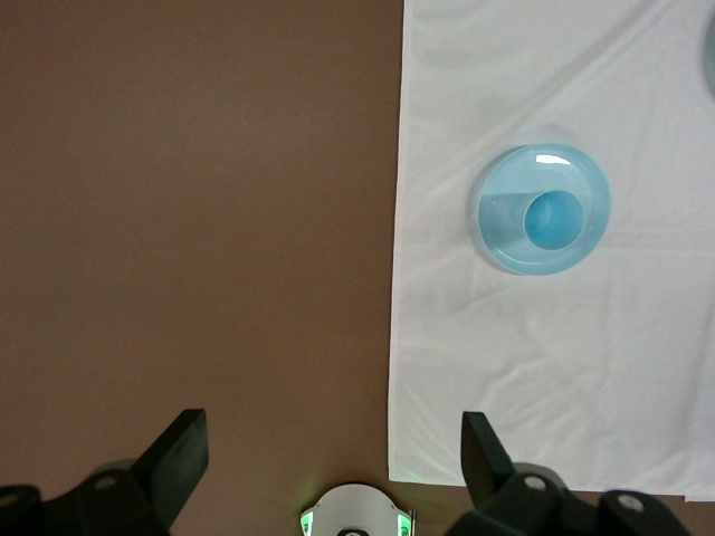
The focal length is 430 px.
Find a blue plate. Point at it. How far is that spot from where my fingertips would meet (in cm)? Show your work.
Where the fingertips would meet: pixel (333, 436), depth ≈ 16.4 cm
Blue plate: pixel (497, 252), depth ≈ 62.0 cm
Forward = object depth − fingertip depth = 62.0 − 16.4 = 45.6 cm
Right of the fingertips ≈ 20.6 cm
Down from the fingertips ≈ -9.1 cm
Straight-line distance = √(forward² + right² + down²) = √(45.6² + 20.6² + (-9.1)²) = 50.9 cm
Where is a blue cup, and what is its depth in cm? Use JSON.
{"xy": [554, 219], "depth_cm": 58.2}
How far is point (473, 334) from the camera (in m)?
0.659
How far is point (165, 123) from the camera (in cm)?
59.5
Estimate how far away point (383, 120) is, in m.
0.589
